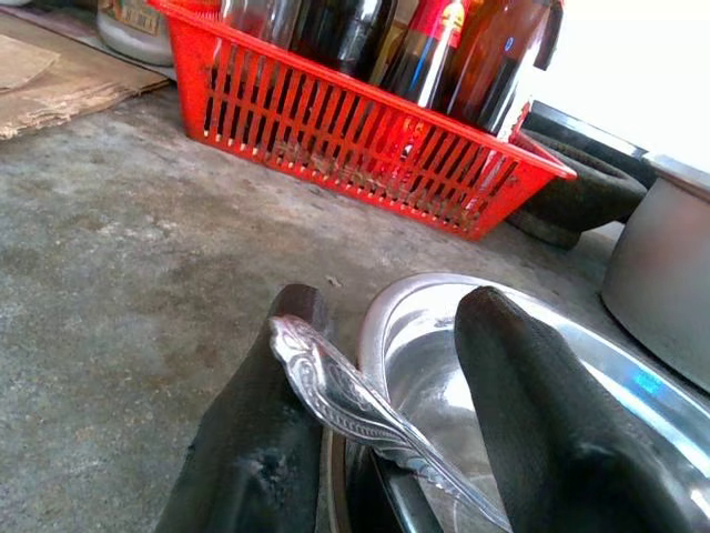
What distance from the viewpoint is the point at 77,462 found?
11.5 centimetres

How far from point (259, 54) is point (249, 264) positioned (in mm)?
143

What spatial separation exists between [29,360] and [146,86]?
303mm

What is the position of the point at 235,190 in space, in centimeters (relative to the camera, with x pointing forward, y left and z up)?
(28.2, 7.5, 4.5)

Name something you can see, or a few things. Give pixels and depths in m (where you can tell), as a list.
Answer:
- silver spoon [334,390]
- bowl [622,366]: 0.191 m

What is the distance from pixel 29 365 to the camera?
0.433ft

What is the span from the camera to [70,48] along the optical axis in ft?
1.225

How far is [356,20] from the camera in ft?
1.033

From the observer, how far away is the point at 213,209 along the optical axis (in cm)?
25.2

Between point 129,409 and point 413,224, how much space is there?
0.254m

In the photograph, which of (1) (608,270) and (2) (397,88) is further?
(1) (608,270)

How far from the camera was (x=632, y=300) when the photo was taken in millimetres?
326

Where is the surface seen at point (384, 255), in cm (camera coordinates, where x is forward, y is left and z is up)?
(28.6, -1.8, 0.3)

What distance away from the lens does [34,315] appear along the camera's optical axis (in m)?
0.147

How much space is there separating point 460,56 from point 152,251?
0.254 m

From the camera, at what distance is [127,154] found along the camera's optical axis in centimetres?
26.6

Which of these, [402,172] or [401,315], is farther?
[402,172]

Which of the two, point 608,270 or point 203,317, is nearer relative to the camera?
point 203,317
